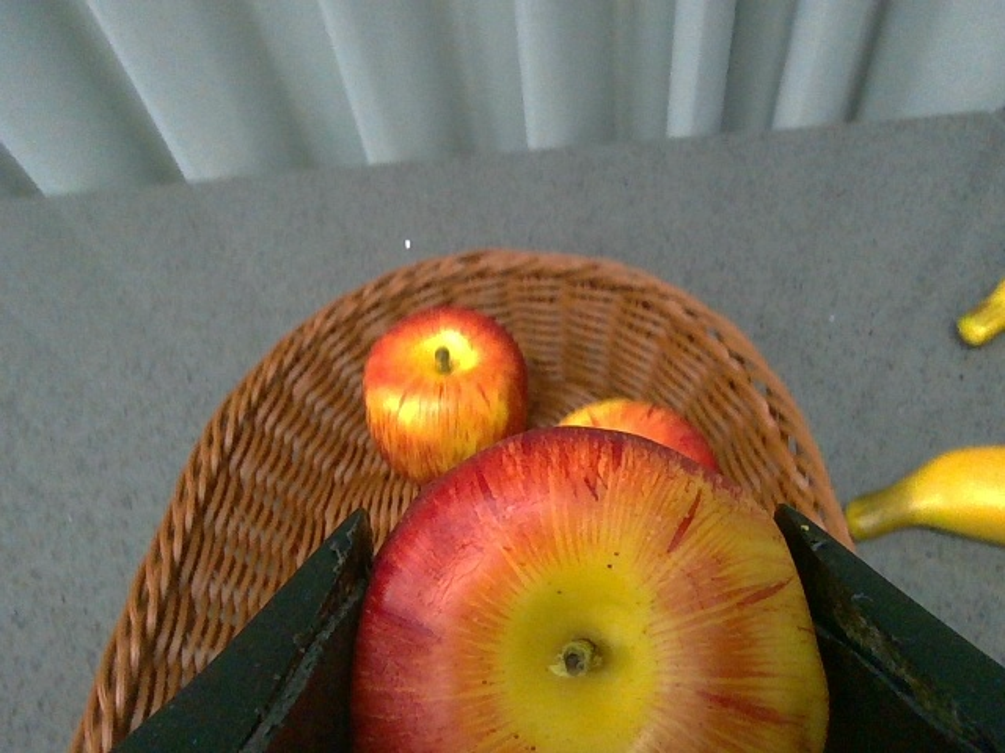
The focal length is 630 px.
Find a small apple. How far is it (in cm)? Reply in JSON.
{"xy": [445, 375], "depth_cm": 24.1}
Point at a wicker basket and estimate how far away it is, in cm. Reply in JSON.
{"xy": [285, 458], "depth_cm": 27.6}
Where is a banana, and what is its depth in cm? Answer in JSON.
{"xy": [953, 494], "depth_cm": 24.4}
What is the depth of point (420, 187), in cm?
47.7
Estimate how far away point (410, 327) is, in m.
0.257
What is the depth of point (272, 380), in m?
0.277
